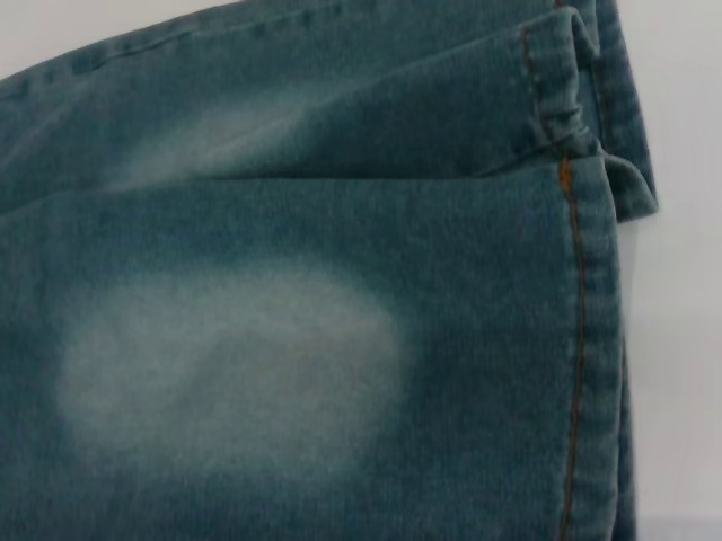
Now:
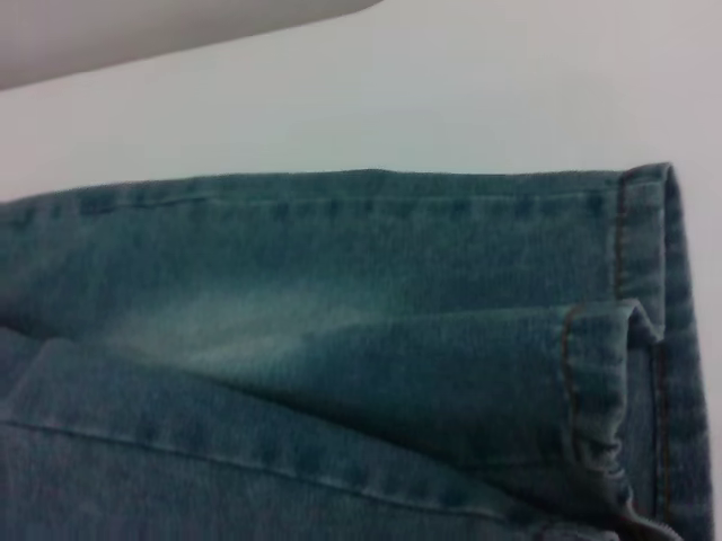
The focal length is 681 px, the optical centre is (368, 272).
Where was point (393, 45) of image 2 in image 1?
out of view
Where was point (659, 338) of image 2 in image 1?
[596, 53]
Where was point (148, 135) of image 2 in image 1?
out of view
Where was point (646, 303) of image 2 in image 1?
[587, 29]
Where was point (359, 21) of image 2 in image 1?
out of view
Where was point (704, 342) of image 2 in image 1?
[635, 51]
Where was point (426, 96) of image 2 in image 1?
out of view
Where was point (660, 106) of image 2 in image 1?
out of view
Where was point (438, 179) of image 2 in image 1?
out of view
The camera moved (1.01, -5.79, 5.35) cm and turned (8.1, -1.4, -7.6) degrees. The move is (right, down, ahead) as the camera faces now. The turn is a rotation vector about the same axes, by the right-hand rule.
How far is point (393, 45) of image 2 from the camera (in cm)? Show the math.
Match in image 1: out of view, so can't triangulate
Depth by eye: about 38.5 cm
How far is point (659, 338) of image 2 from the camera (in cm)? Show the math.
Match in image 1: (596, 53)
Lens distortion: small
Without the rotation = (596, 53) rotated by (-8.1, 1.4, 7.6) degrees = (627, 186)
Parallax in y = 186 - 338 = -152 px
Pixels from centre = 186 - 272 = -86 px
Depth = (focal length * move down - pixels from centre * move ahead) / parallax = (681 * (-5.79) - (-86) * 5.35) / (-152) = (-3942.99 - (-460.1)) / (-152) = -3482.89 / (-152) = 22.9 cm
